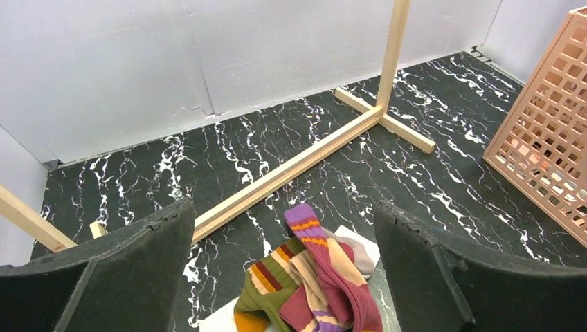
Prompt: Please report the distance between the lens and pixel (146, 66).
Response: approximately 23.5 inches

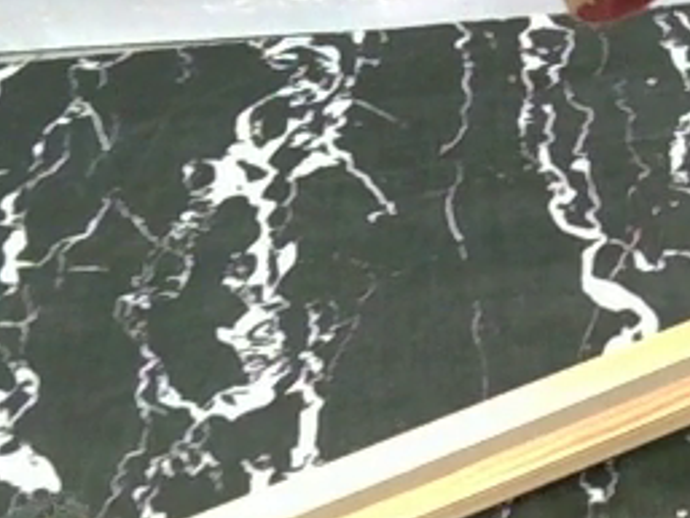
Prompt: Please report the distance between the lens and pixel (527, 462).
Response: approximately 14.3 inches

